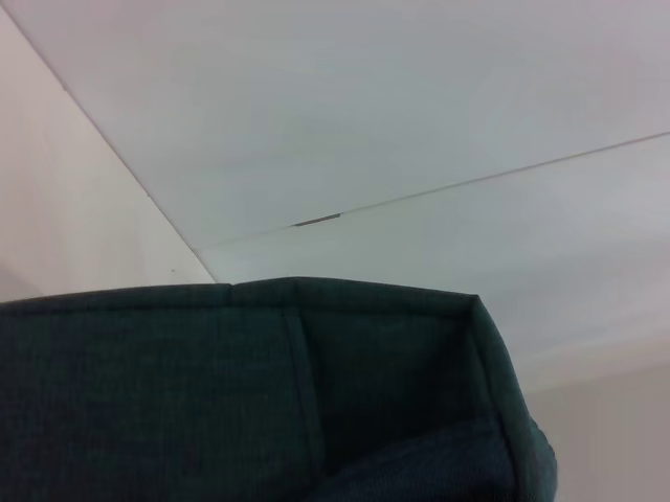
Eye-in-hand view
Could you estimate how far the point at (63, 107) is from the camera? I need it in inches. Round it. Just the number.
15
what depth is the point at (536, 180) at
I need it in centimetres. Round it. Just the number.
60
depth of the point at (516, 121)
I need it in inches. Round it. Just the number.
20
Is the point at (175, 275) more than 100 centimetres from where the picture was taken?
nope
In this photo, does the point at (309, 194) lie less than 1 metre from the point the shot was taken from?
yep
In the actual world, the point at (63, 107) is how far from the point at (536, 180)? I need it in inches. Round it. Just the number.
16
